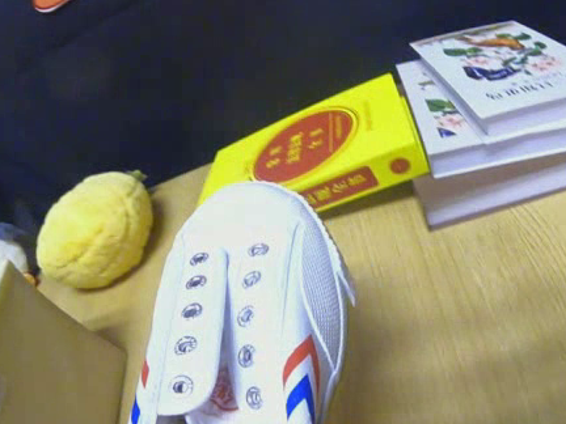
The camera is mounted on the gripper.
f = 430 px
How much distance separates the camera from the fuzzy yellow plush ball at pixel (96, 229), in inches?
19.1 inches.

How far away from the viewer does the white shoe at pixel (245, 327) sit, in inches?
6.1 inches.

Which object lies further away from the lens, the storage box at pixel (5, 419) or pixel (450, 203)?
Pixel (450, 203).

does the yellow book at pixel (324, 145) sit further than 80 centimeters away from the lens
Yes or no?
No.

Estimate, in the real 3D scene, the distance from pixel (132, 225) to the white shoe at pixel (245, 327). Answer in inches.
15.9 inches.

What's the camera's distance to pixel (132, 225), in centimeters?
51.8 centimeters.

